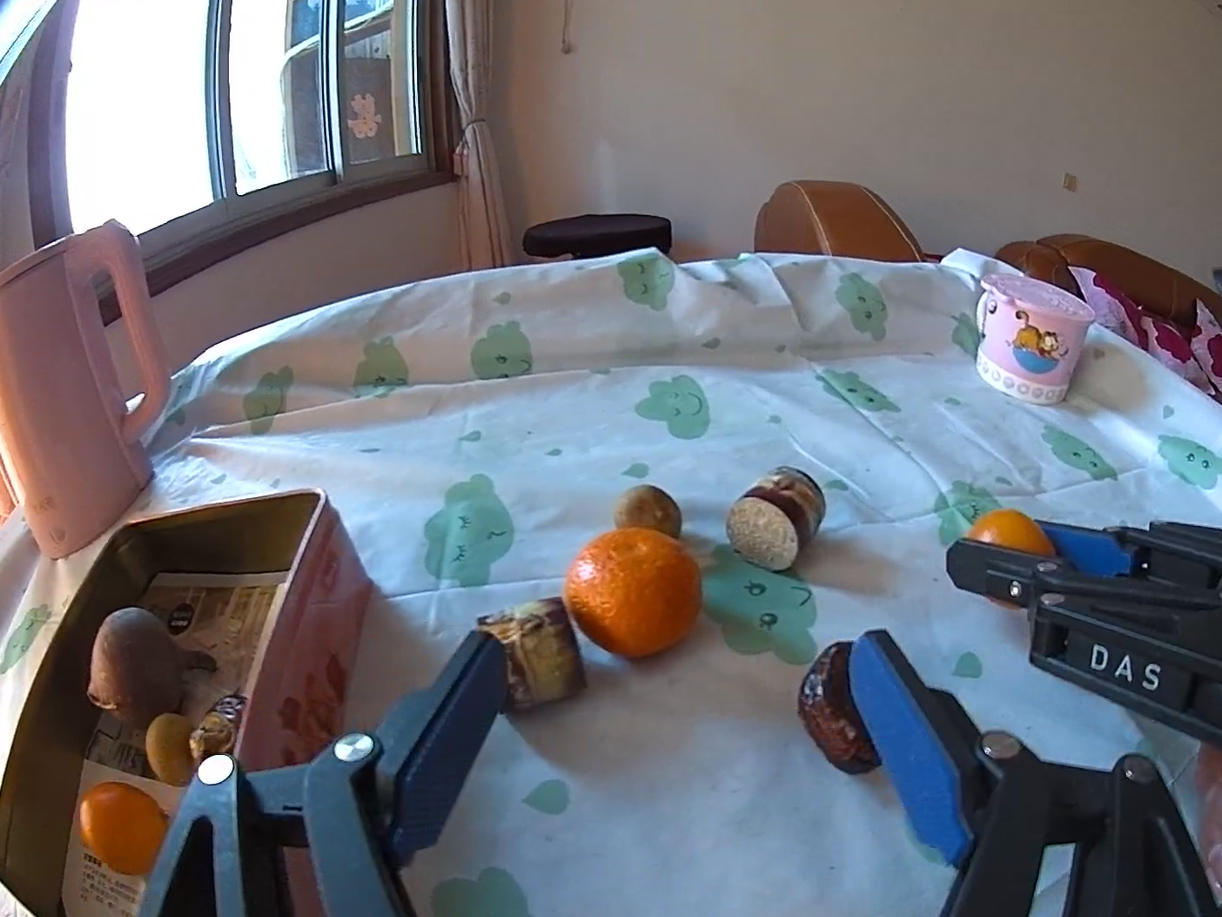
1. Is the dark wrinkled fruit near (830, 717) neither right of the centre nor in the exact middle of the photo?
No
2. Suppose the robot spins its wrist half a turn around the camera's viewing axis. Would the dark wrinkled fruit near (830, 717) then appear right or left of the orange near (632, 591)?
Left
